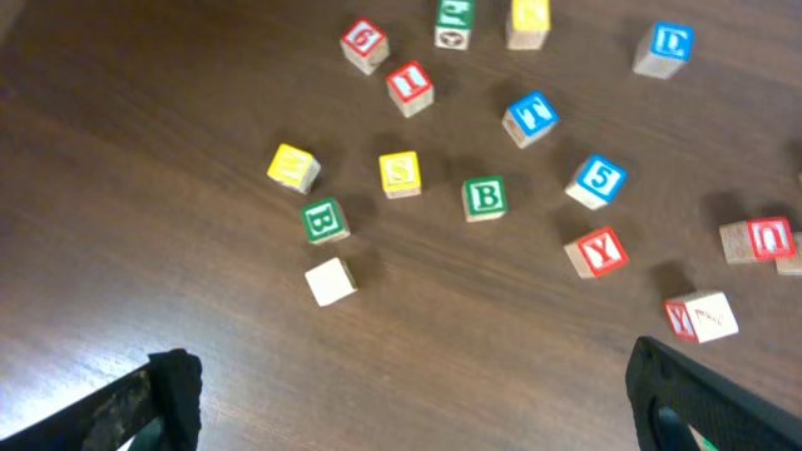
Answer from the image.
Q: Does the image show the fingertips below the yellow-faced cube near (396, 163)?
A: yes
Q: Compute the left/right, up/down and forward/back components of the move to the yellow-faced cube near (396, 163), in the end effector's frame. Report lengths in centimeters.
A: 0.4 centimeters left, 3.0 centimeters down and 25.5 centimeters forward
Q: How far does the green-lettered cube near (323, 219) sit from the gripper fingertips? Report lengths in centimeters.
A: 25.1 centimeters
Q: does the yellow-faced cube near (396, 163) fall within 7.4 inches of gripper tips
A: no
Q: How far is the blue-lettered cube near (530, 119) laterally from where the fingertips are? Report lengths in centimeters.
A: 10.7 centimeters right
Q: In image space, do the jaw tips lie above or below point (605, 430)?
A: above
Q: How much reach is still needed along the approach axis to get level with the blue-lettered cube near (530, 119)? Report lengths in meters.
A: 0.269 meters
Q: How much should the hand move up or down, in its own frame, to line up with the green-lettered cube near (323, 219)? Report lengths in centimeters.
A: 7.0 centimeters down
